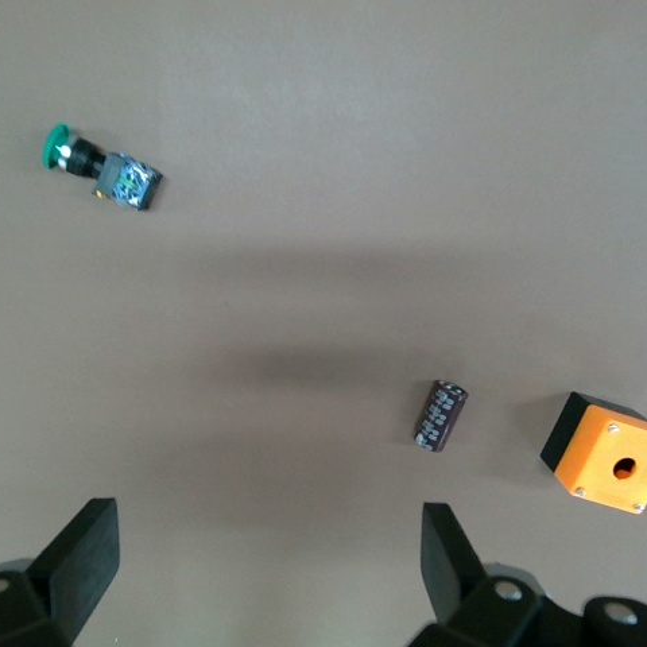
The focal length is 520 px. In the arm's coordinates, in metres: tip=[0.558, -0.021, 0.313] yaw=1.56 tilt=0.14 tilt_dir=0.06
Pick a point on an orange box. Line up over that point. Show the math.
Orange box: pixel (607, 452)
Spot straight below the gripper: (290, 304)
Offset right in the image ~ 0.273 m
Offset up in the image ~ -0.123 m
Image right, in the arm's axes = (cos(yaw), sin(yaw)) = (cos(1.56), sin(1.56)) = (0.011, 1.000)
Image up, in the arm's axes = (-sin(yaw), cos(yaw)) = (-1.000, 0.011)
Move = offset right * image right + offset up * image up = 0.273 * (0.011, 1.000) + (-0.123) * (-1.000, 0.011) = (0.126, 0.272) m
Goal = tip + move = (0.558, -0.021) + (0.126, 0.272) = (0.684, 0.251) m
Length of the move = sqrt(0.126**2 + 0.272**2) = 0.300 m
Lined up before moving (within 0.02 m)? 0.300 >= 0.02, so no
